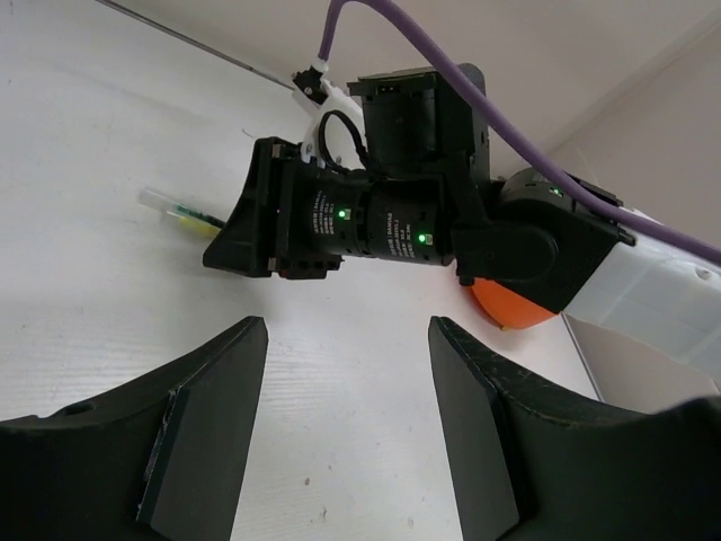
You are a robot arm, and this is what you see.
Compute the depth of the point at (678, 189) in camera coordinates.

Around 72 centimeters

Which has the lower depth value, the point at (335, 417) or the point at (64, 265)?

The point at (64, 265)

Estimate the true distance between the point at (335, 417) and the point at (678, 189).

Around 70 centimeters

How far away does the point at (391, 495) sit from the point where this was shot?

Around 38 centimeters

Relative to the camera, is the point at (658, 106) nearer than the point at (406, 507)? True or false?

False

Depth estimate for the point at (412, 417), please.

Around 44 centimeters

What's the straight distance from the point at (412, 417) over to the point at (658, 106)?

Around 71 centimeters

